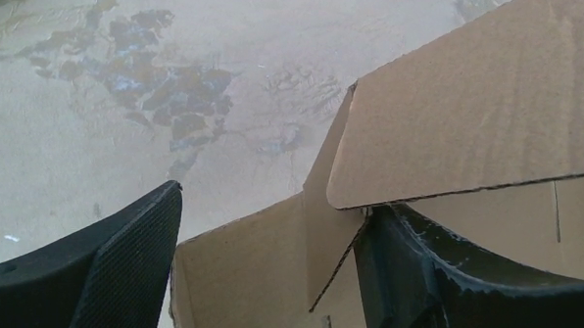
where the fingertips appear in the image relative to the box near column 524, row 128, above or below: Below
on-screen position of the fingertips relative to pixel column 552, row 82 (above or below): Below
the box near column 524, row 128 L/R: Right
